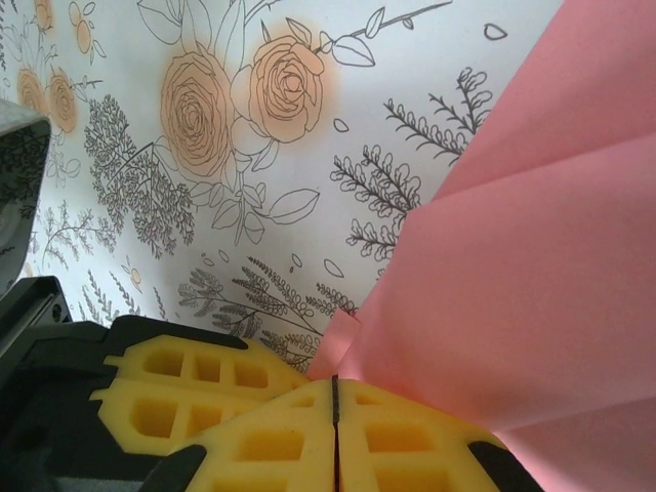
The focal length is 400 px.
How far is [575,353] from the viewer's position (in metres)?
0.067

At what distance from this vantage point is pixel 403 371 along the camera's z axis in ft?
0.313

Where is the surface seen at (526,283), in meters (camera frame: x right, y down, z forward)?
(0.035, 0.007, 0.071)

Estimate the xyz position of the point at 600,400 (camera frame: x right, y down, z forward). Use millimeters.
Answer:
(46, 26, 67)

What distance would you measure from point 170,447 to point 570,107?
10.1cm

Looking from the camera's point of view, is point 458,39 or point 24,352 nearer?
point 458,39

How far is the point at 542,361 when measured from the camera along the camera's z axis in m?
0.071

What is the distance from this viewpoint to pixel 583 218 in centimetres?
6.4

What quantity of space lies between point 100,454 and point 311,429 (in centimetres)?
4.5

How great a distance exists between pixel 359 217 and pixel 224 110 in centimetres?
5.6

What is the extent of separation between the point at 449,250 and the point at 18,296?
12.5cm

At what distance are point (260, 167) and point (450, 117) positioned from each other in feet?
0.188

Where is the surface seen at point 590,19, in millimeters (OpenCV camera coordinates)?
(41, -35, 62)

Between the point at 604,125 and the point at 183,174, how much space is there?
0.405 ft

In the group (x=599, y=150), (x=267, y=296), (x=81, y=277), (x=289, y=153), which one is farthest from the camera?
(x=81, y=277)

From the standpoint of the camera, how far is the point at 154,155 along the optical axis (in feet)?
0.492

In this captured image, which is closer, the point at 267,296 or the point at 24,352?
the point at 24,352

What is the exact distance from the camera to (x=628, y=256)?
0.199 feet

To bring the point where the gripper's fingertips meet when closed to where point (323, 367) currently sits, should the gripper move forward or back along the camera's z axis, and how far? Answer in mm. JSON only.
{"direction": "forward", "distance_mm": 25}

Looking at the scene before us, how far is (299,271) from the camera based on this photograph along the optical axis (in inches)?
4.58

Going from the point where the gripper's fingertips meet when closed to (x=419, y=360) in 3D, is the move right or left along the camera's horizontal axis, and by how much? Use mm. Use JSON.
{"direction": "right", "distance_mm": 19}

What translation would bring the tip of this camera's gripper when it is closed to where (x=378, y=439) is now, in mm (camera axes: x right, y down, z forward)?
(7, -1, -23)

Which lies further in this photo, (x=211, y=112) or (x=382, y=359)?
(x=211, y=112)

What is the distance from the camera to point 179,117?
0.134 m

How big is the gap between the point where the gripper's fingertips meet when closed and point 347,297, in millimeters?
26

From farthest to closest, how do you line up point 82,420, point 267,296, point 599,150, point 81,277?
1. point 81,277
2. point 267,296
3. point 82,420
4. point 599,150

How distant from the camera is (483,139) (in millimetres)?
75
